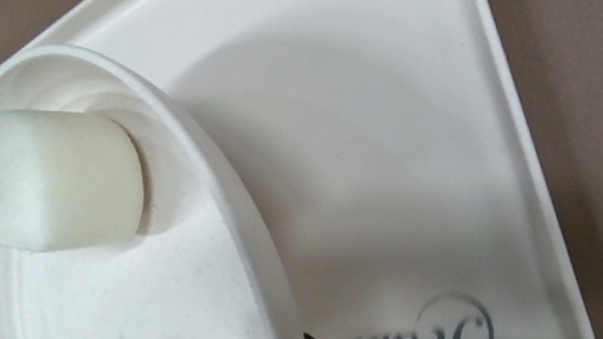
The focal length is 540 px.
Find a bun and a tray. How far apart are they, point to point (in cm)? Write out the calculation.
Bun: pixel (49, 181), depth: about 17.2 cm
Tray: pixel (377, 139), depth: about 18.0 cm
Offset in the image plane: about 10.7 cm
Depth offset = 18.0 - 17.2 = 0.8 cm
Straight-line distance = sqrt(offset in the image plane^2 + depth offset^2) = sqrt(10.7^2 + 0.8^2) = 10.7 cm
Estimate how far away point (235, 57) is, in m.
0.208
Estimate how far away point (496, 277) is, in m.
0.161
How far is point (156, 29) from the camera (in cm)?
23.0
